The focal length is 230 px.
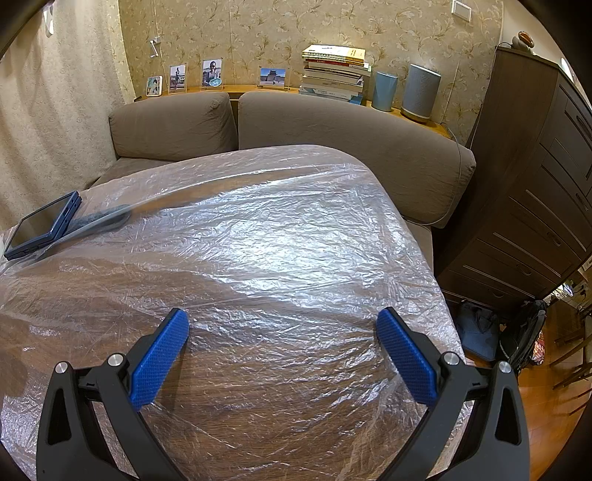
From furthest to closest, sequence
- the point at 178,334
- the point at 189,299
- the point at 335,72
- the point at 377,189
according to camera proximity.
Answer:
the point at 335,72 → the point at 377,189 → the point at 189,299 → the point at 178,334

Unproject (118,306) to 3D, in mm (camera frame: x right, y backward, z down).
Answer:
(-109, -119, 38)

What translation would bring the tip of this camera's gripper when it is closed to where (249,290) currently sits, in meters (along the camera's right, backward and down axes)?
(-0.021, 0.000, -0.013)

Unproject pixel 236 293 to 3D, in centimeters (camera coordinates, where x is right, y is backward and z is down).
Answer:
(-2.8, -12.8, 2.5)

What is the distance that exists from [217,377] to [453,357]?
10.8cm

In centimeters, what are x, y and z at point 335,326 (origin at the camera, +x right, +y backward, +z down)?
(2.7, -11.6, 4.1)

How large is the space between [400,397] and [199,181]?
0.22 meters

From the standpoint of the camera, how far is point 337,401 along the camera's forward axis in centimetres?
9.2

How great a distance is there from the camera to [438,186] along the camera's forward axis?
66.4 cm

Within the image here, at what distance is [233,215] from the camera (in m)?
0.17

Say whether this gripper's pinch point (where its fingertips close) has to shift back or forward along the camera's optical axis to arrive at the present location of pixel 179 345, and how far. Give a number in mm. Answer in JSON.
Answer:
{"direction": "back", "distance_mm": 32}

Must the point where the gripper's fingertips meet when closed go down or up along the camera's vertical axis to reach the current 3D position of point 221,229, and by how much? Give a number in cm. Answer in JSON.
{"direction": "up", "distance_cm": 5.0}

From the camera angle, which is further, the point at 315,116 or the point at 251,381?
the point at 315,116

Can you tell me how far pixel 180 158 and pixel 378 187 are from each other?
1063 mm

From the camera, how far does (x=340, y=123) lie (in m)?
0.68

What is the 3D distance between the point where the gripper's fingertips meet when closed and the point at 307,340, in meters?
0.02

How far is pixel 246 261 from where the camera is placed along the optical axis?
14.2 cm

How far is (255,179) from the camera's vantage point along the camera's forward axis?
7.63 inches

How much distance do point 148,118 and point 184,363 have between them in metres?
1.24

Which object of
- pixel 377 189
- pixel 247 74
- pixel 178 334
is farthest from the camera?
pixel 247 74

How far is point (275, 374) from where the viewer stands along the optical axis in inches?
3.99

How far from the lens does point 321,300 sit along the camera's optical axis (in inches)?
4.92

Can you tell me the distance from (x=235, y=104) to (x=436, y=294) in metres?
1.03

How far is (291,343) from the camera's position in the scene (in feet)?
0.36

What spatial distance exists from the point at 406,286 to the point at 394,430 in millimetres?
88

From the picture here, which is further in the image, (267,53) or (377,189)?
(267,53)

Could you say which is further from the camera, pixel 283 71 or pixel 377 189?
pixel 283 71
